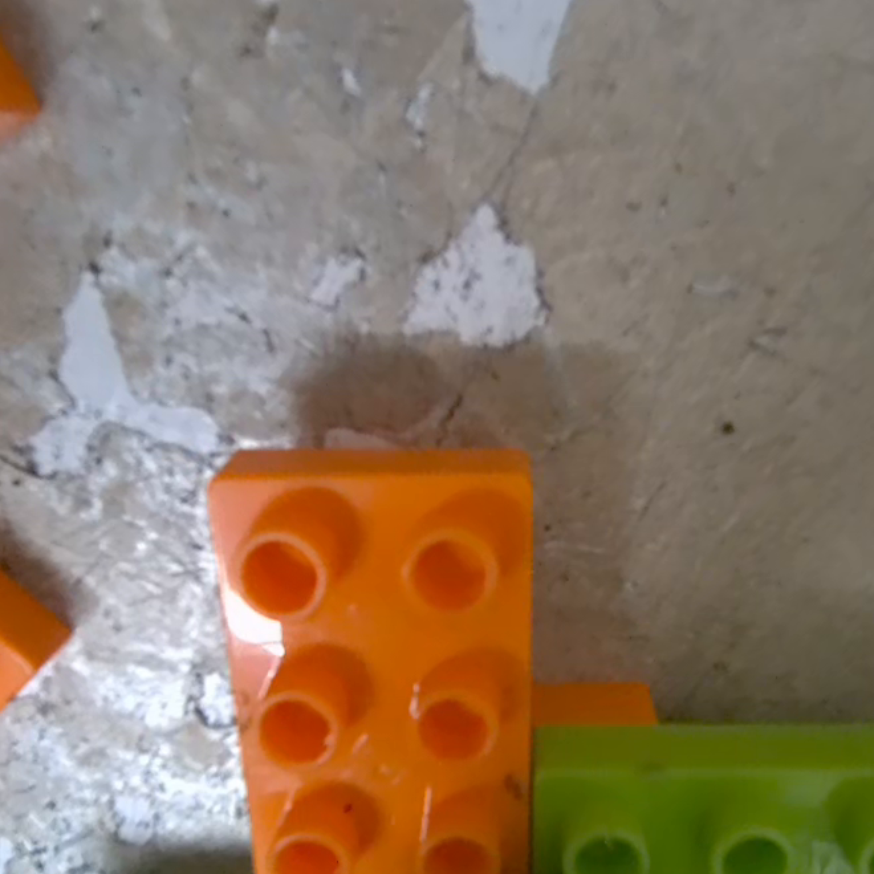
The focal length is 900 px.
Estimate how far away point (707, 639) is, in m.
0.12
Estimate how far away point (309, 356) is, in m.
0.10
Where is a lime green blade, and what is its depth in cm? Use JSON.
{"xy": [818, 853], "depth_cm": 10.3}
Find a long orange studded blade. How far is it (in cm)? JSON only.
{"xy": [378, 700], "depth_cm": 9.5}
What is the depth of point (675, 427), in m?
0.10
